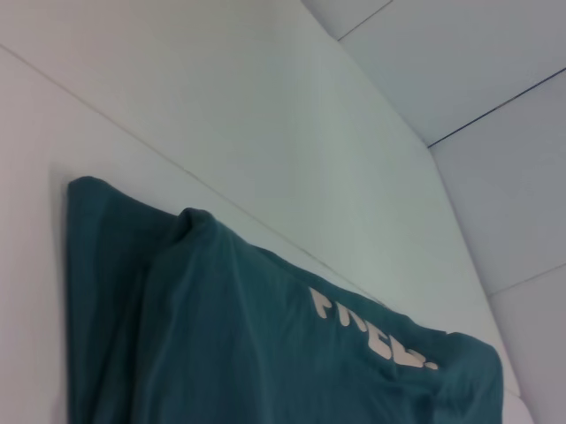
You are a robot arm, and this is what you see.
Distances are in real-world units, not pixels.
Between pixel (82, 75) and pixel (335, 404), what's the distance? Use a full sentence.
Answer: The estimated distance from pixel (335, 404) to pixel (82, 75) is 291 mm.
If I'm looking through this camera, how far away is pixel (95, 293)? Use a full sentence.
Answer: Relative to the camera, pixel (95, 293) sits at a depth of 268 mm.
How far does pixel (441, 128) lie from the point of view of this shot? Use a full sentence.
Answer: The camera's distance to pixel (441, 128) comes out to 1196 mm.
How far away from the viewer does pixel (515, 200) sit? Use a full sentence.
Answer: Seen from the camera, pixel (515, 200) lies at a depth of 1040 mm.
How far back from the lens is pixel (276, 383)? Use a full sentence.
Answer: The camera sees pixel (276, 383) at a depth of 355 mm.
